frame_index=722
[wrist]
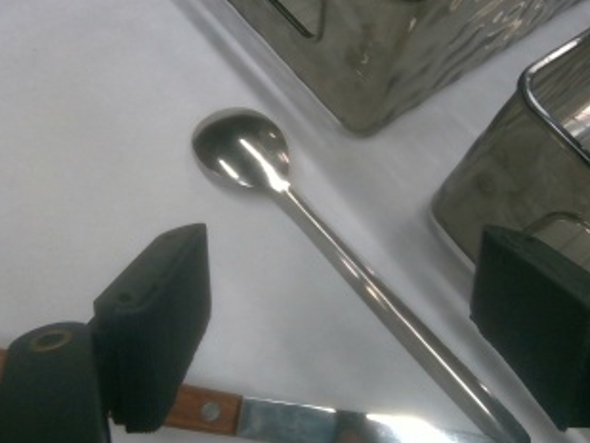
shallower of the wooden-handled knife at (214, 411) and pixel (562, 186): pixel (562, 186)
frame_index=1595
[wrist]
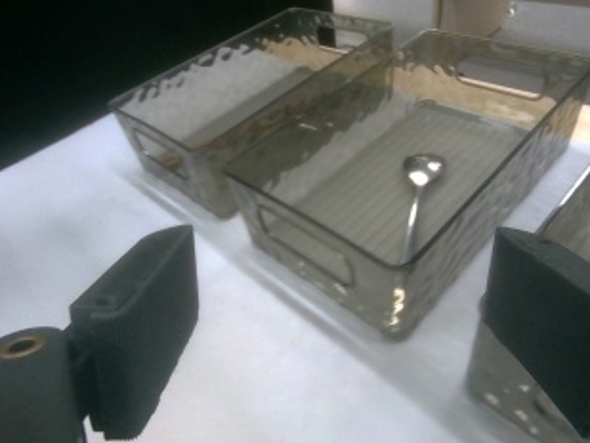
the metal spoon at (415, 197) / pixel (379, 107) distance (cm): 10.3
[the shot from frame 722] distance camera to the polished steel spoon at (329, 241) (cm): 17.4
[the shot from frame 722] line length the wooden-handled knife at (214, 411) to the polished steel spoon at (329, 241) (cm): 7.7
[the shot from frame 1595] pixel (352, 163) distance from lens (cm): 39.2
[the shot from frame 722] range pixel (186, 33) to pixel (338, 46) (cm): 9.6
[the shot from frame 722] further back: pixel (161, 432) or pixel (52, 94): pixel (52, 94)
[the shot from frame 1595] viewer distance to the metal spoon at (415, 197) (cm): 34.4
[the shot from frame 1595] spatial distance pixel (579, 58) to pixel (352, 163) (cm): 19.8
